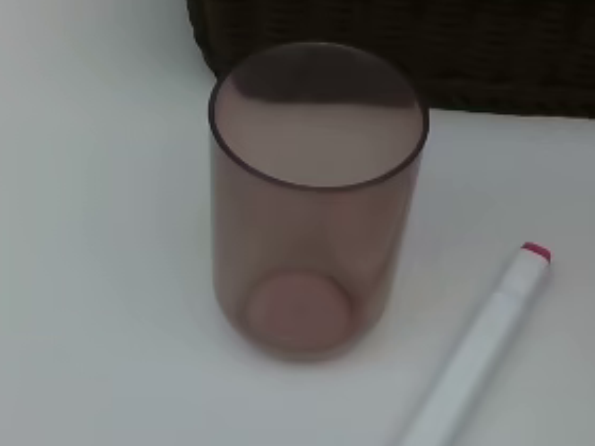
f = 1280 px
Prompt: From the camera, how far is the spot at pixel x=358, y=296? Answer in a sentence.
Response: The estimated depth of the spot at pixel x=358, y=296 from the camera is 43.4 cm.

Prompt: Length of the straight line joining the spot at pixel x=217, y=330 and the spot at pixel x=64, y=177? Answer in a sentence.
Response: The distance separating the spot at pixel x=217, y=330 and the spot at pixel x=64, y=177 is roughly 9.7 cm.

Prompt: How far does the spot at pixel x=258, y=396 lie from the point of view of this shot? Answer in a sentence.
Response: In camera coordinates, the spot at pixel x=258, y=396 has a depth of 44.6 cm.

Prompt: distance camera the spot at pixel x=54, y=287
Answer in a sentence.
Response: The estimated depth of the spot at pixel x=54, y=287 from the camera is 47.2 cm.

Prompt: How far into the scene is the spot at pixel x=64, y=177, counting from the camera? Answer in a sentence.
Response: The camera is separated from the spot at pixel x=64, y=177 by 51.0 cm.

